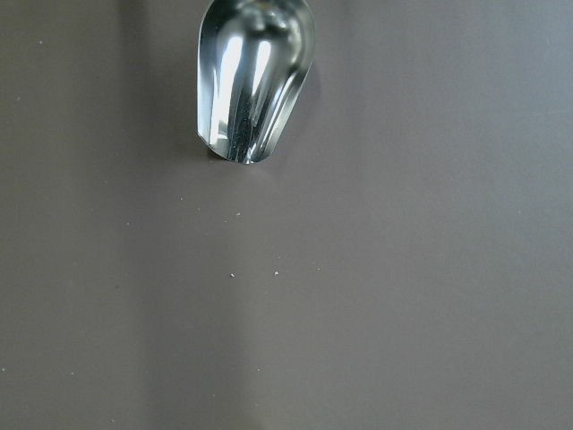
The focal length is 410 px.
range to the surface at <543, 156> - 36.6 cm.
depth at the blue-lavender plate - Not visible.
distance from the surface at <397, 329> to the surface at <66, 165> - 33.8 cm.
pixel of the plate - Plate not found.
